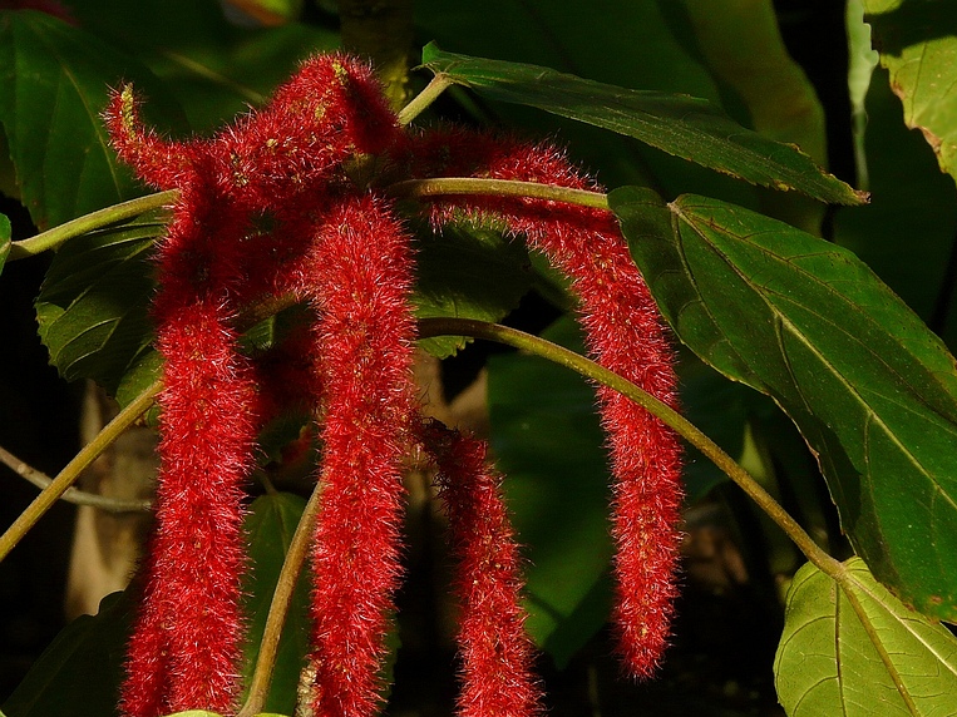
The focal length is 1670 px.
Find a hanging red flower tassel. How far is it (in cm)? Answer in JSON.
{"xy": [358, 455], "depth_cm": 49.5}
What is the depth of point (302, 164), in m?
0.537
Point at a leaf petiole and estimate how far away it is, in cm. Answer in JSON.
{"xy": [655, 409], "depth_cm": 55.6}
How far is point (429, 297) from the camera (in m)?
0.760
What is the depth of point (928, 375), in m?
0.570
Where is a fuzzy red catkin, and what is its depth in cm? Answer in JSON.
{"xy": [215, 361], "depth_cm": 50.5}
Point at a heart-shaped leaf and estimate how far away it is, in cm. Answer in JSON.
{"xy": [893, 436], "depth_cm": 52.5}
